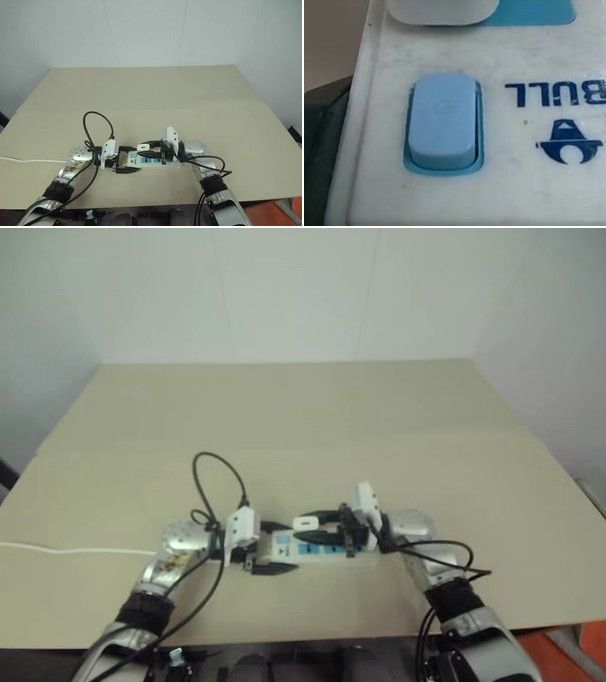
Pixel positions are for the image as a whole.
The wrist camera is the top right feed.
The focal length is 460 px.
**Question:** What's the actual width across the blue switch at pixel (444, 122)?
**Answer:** 0.5 in.

